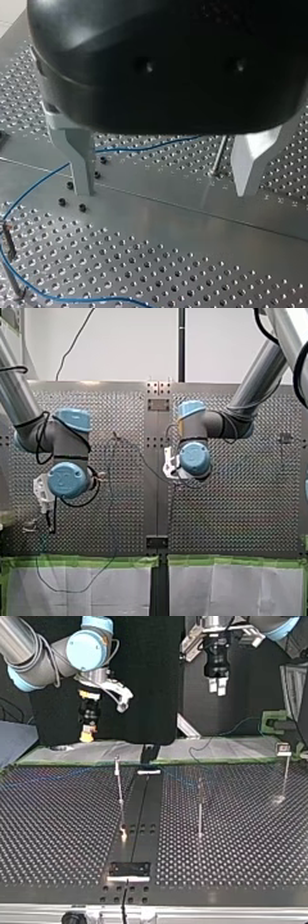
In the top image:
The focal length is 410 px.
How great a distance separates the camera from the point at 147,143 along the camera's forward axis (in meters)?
0.655

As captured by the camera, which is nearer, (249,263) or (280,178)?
(249,263)

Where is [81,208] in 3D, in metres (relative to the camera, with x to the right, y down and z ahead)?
(-0.099, 0.075, 0.563)

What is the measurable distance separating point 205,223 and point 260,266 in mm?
89

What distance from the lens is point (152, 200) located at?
58.6 centimetres

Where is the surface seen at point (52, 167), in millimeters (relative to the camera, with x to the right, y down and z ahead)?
(-151, 20, 607)

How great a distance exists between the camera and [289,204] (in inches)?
23.70

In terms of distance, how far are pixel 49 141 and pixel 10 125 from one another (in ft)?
0.243

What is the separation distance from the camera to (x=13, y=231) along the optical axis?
534 millimetres

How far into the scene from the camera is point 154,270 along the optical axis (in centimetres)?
51.7

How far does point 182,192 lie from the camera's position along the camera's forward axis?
23.61 inches

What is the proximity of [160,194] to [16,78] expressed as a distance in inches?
13.60

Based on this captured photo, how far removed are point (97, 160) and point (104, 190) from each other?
0.058m

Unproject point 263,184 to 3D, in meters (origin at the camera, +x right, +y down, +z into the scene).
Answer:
(0.163, 0.047, 0.620)

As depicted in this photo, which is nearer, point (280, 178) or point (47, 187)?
point (47, 187)

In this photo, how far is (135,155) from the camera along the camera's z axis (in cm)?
63.7

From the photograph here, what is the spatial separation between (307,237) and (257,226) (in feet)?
0.222

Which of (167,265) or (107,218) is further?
(107,218)

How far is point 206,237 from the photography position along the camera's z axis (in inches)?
21.87

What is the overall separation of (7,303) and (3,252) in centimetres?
12.5

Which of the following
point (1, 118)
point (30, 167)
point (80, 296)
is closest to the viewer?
point (80, 296)

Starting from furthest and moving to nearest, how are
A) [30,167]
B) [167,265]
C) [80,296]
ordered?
[30,167], [167,265], [80,296]

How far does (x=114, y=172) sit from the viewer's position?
61.1 centimetres
